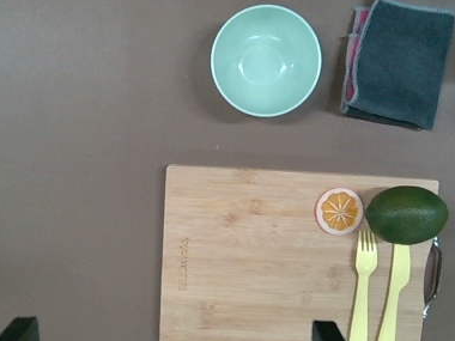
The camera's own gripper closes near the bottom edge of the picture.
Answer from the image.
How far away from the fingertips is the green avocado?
about 40.4 centimetres

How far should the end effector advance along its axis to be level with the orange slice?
about 38.7 centimetres

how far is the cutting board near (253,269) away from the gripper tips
about 41.6 centimetres

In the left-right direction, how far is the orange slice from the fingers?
right 16.9 centimetres

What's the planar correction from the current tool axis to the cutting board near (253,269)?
right 6.7 centimetres; down 11.7 centimetres

